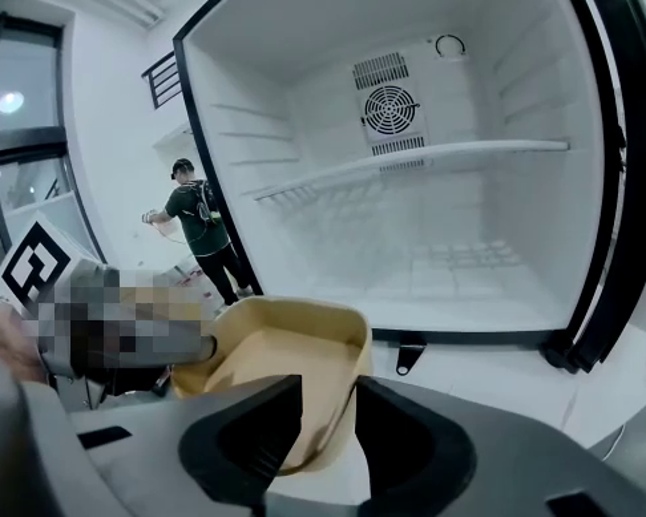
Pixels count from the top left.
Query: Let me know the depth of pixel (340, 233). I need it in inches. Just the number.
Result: 16.3
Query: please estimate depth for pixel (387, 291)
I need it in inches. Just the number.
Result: 10.7
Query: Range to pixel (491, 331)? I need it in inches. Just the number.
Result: 6.5
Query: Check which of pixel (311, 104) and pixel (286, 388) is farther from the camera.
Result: pixel (311, 104)
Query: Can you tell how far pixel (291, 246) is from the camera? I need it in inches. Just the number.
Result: 13.1
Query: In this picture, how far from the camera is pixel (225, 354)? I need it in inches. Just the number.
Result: 6.8
